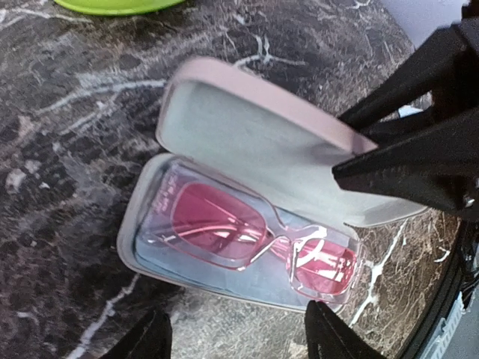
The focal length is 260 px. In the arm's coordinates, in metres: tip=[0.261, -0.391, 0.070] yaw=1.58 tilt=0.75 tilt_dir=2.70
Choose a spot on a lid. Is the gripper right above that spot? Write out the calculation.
Lid: at (228, 120)
Going straight down, the gripper lands at: (208, 295)
Error right in the image ≈ -0.001 m
Error up in the image ≈ 0.085 m
Image right, in the arm's axes = (cos(yaw), sin(yaw)) = (cos(1.58), sin(1.58)) = (-0.009, 1.000)
Image up, in the arm's axes = (-sin(yaw), cos(yaw)) = (-1.000, -0.009)
Move = error right × image right + error up × image up = -0.001 × (-0.009, 1.000) + 0.085 × (-1.000, -0.009) = (-0.085, -0.002) m
Target = tip + move = (0.261, -0.391) + (-0.085, -0.002) = (0.176, -0.393) m
Distance to move = √((-0.085)² + (-0.002)²) = 0.085 m
Lined up (within 0.02 m)? 0.085 ≥ 0.02, so no
